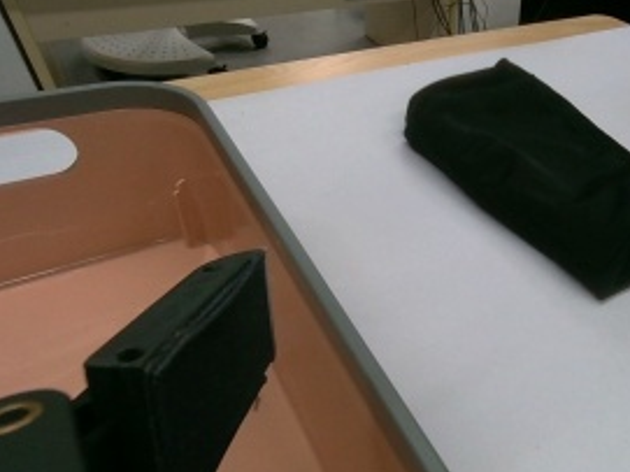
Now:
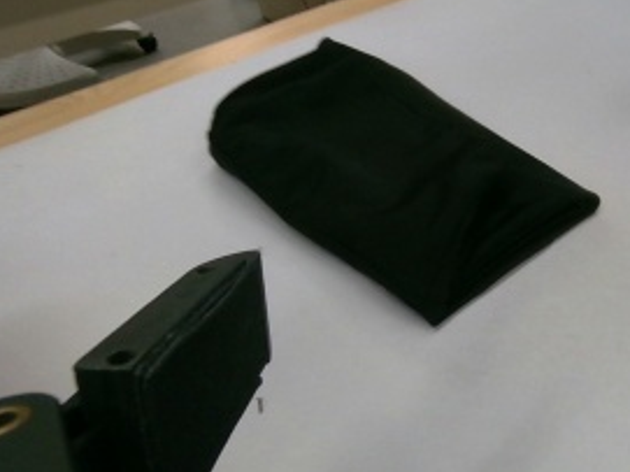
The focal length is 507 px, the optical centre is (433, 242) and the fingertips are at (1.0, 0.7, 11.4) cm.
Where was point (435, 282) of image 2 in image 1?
[612, 263]
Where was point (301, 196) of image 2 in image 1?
[491, 178]
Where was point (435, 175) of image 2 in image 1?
[608, 182]
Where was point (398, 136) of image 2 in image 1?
[568, 148]
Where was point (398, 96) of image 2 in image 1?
[564, 117]
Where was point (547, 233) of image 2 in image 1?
out of view
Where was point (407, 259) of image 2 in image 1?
[587, 241]
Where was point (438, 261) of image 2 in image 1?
[615, 246]
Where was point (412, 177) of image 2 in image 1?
[587, 181]
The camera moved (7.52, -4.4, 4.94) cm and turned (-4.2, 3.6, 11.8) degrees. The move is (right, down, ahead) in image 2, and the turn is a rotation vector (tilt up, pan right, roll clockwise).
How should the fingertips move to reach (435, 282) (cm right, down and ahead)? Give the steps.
In image 1: (612, 263)
Lens distortion: small
With the camera's turn undone = (612, 263) rotated by (4.2, -3.6, -11.8) degrees = (574, 193)
Shift in x = 574 - 435 = 139 px
Pixels from centre = 574 - 433 = 141 px
Depth = (focal length * move right - pixels from centre * move ahead) / shift = (507 * 7.52 - 141 * 4.94) / 139 = (3812.64 - 696.54) / 139 = 3116.1 / 139 = 22.4 cm
Right of the camera = (x - centre x) * depth / focal length = (435 - 433) * 22.4 / 507 = 0.1 cm
Down from the camera = (y - centre y) * depth / focal length = (282 - 242) * 22.4 / 507 = 1.8 cm
Offset = (right, down, depth) - fingertips = (0.1, 1.8, 22.4) - (1.0, 0.7, 11.4) = (-0.9, 1.1, 11.0) cm
Would the fingertips close on that exact spot? no
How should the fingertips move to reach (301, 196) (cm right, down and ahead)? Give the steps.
In image 1: (491, 178)
Lens distortion: small
With the camera's turn undone = (491, 178) rotated by (4.2, -3.6, -11.8) degrees = (441, 133)
Shift in x = 441 - 301 = 140 px
Pixels from centre = 441 - 433 = 8 px
Depth = (focal length * move right - pixels from centre * move ahead) / shift = (507 * 7.52 - 8 * 4.94) / 140 = (3812.64 - 39.52) / 140 = 3773.12 / 140 = 27.0 cm
Right of the camera = (x - centre x) * depth / focal length = (301 - 433) * 27.0 / 507 = -7.0 cm
Down from the camera = (y - centre y) * depth / focal length = (196 - 242) * 27.0 / 507 = -2.4 cm
Offset = (right, down, depth) - fingertips = (-7.0, -2.4, 27.0) - (1.0, 0.7, 11.4) = (-8.0, -3.1, 15.6) cm
Would the fingertips close on that exact spot? no
